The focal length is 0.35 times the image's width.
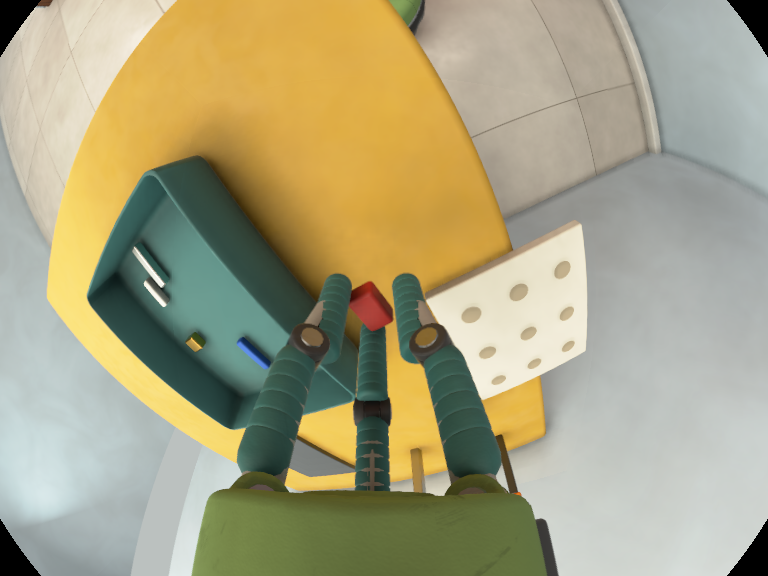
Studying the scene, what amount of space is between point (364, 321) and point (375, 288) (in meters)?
0.017

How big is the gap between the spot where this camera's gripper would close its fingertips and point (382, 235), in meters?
0.061

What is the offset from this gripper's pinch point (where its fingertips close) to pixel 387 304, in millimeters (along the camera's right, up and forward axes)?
(7, 4, 6)

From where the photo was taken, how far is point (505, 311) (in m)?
0.194

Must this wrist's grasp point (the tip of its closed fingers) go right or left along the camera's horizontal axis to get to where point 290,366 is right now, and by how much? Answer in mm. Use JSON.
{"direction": "left", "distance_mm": 22}

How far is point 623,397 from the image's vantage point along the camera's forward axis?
327 mm

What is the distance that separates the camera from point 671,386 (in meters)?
0.267

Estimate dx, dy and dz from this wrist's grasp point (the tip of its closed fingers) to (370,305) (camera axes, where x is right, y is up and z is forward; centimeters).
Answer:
(-0.1, 0.4, -0.3)

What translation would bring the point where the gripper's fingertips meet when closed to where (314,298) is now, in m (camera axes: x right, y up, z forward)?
(-0.046, 0.005, 0.066)

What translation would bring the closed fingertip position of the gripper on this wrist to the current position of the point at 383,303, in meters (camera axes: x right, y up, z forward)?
(0.005, 0.005, 0.002)

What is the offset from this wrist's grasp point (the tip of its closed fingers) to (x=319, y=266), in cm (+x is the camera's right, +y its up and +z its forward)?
(-3.8, 2.7, 5.1)

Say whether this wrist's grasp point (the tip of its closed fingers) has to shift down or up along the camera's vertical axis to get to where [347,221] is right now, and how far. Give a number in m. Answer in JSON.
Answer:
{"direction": "up", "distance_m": 0.054}

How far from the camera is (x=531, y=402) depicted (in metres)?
0.297

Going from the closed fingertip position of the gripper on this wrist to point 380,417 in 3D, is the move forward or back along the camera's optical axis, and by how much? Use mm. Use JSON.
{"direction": "back", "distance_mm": 23}

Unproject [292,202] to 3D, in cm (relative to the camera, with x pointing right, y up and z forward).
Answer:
(-5.7, 5.3, 15.5)

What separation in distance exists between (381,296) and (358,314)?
1.4cm

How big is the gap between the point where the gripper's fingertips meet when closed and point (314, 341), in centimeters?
4.8

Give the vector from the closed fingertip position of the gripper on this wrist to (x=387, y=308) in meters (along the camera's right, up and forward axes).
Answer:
(0.007, 0.002, 0.003)

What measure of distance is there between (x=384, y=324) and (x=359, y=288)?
2.2cm

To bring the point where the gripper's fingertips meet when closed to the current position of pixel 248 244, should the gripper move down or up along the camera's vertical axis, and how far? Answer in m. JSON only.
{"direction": "up", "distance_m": 0.038}
